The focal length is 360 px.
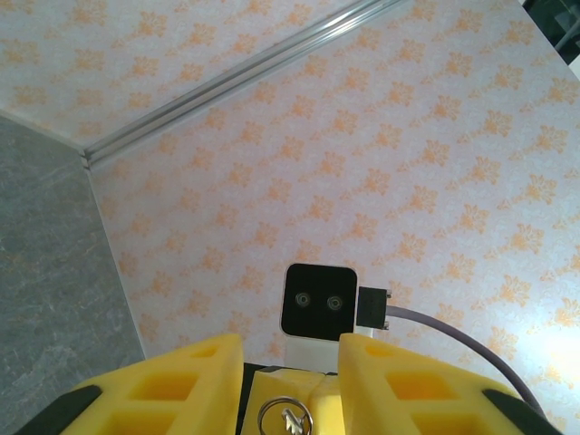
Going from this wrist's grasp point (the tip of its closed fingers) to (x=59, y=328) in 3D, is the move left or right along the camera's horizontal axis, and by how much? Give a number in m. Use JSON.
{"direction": "left", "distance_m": 0.322}

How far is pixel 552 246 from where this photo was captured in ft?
2.071

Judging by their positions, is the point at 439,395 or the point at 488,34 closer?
the point at 439,395

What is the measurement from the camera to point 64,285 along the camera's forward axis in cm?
54.6

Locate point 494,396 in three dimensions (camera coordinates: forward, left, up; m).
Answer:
(0.061, -0.036, -0.031)

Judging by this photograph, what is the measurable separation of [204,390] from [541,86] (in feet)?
2.771

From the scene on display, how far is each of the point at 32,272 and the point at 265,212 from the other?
40.5cm

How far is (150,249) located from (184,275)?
0.098 m

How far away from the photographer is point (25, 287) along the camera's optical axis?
1.570 feet

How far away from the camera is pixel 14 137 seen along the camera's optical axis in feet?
1.917

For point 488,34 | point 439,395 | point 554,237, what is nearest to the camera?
point 439,395

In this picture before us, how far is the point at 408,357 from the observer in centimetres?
7.6

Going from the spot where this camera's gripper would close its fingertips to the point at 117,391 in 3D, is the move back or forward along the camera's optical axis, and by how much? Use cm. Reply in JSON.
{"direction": "back", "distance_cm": 3.1}

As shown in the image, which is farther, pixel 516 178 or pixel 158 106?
pixel 158 106

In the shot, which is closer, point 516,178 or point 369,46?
point 516,178

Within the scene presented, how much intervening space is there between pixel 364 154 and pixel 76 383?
2.023 ft

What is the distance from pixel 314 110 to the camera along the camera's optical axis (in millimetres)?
752

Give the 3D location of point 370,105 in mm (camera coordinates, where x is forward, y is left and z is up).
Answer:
(731, -174, 232)

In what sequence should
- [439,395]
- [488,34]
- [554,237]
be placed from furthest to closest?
[488,34], [554,237], [439,395]

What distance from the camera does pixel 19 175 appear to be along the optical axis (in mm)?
557

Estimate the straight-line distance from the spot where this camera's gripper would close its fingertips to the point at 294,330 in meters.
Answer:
0.108

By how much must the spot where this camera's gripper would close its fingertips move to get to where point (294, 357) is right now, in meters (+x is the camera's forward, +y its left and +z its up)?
(0.101, -0.004, -0.042)

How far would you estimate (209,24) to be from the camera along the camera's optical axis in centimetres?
64.1

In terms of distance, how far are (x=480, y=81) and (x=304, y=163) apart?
1.260 feet

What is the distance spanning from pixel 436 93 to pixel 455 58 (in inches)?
3.31

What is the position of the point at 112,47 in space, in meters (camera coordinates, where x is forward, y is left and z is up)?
(0.598, 0.293, 0.289)

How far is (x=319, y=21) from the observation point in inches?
29.39
